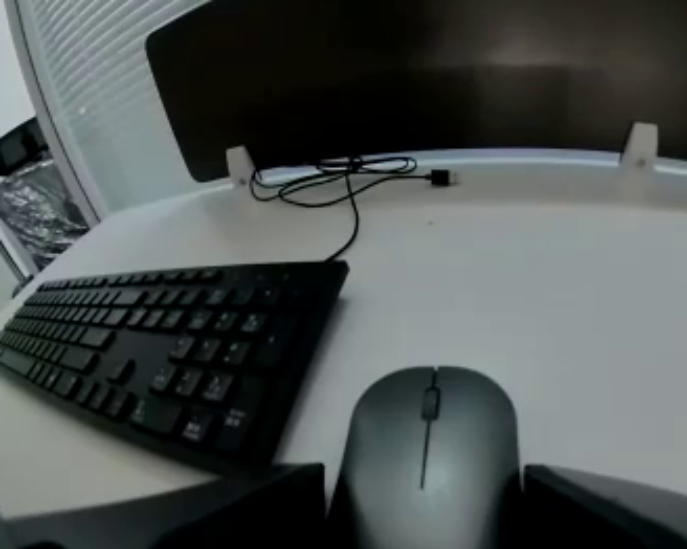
Prompt: From the camera, how far is pixel <577, 143>? (in centimetres) Just the number.
Response: 30.5

Prompt: Can you measure pixel <587, 380> to the mouse at <428, 453>? (in centimetres) Just the number.
Response: 8.4

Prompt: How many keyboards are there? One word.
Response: One

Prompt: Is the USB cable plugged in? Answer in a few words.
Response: No, it's unplugged

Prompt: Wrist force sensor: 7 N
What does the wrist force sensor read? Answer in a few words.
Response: 7 N

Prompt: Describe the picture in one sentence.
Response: A black wired keyboard and a dark grey mouse are on a white desk with a dark panel along the back, and the mouse is between the gripper's black fingers.

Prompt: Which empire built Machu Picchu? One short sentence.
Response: The Inca Empire built Machu Picchu.

